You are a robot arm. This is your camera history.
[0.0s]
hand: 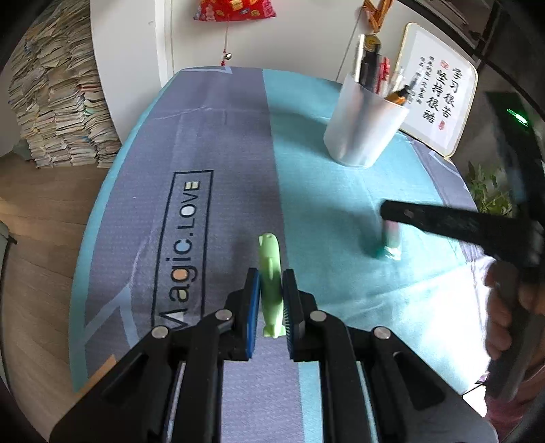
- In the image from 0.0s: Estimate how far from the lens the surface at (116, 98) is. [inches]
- About 17.5 inches
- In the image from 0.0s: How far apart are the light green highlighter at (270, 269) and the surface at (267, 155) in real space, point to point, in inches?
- About 5.1 inches
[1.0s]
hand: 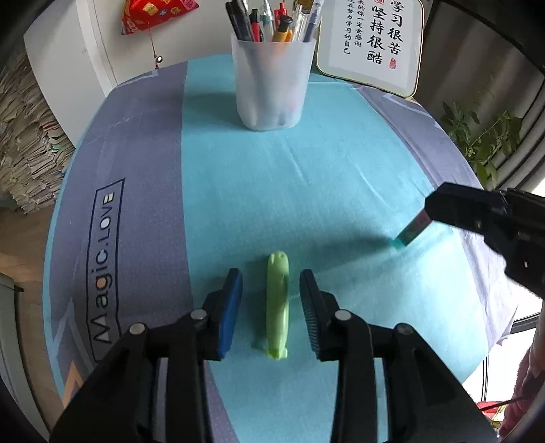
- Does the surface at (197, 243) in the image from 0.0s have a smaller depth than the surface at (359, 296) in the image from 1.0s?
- No
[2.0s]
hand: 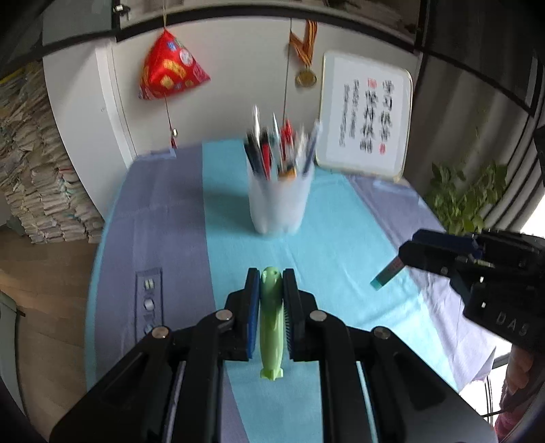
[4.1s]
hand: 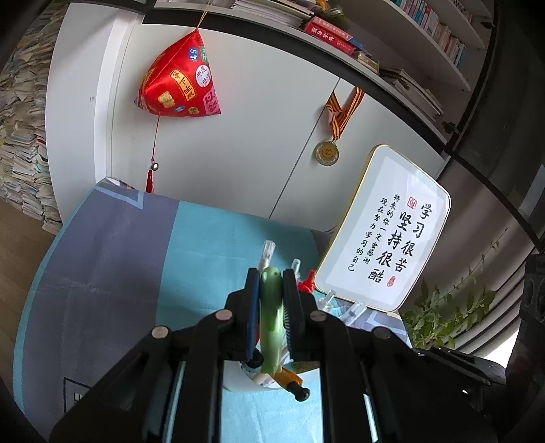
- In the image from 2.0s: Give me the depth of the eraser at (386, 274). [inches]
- About 5.4 inches
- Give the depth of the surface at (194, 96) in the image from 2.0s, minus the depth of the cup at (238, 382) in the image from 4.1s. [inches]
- 14.8 inches
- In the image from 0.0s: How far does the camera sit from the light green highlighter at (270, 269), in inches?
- About 4.7 inches
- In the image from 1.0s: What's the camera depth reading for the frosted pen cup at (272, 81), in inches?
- About 5.7 inches
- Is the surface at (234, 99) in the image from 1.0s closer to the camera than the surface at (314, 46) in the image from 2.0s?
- Yes
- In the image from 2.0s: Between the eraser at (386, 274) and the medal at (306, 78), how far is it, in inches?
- About 23.8 inches
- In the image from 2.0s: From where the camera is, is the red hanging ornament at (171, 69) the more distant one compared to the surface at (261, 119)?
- No
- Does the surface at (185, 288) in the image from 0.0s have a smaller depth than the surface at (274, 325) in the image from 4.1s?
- No
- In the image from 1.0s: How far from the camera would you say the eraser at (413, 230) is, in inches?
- About 4.6 inches
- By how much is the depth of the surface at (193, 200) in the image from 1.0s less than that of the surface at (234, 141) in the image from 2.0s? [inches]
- 10.9 inches
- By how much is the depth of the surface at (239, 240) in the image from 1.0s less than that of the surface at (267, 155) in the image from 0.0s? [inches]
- 2.6 inches
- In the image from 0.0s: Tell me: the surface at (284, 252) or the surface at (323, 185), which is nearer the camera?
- The surface at (284, 252)
